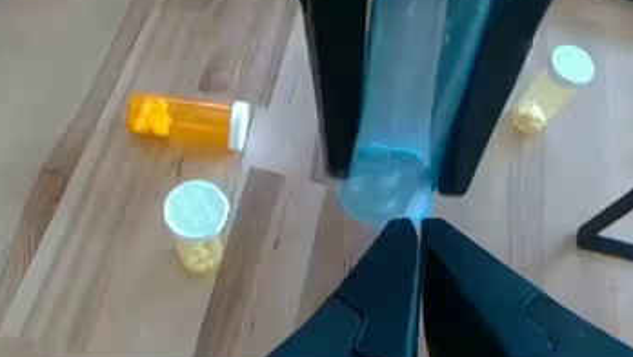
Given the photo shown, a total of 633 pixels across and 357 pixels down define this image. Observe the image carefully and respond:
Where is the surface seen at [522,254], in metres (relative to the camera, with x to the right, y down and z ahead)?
(0.120, 0.044, 0.334)

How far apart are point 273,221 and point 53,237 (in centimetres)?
10.9

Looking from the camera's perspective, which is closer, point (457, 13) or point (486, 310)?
point (486, 310)

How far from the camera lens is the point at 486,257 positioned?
0.283ft

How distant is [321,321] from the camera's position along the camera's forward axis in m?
0.068

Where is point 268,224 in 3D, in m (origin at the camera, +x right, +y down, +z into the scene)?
(-0.025, 0.025, 0.323)

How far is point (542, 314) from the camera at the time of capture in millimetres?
67

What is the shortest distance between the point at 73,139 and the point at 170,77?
0.210ft

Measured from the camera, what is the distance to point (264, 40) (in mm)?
375

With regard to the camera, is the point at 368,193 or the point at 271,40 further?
the point at 271,40

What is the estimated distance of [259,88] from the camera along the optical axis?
359 mm

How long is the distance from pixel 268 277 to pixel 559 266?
0.167 meters

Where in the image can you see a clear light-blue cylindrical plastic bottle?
(411, 50)

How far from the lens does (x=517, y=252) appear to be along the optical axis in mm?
334

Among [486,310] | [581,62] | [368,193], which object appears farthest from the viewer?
[581,62]

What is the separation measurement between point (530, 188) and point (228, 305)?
0.191m

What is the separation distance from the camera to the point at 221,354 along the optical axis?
29.3 cm

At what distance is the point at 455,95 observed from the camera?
11.6 cm
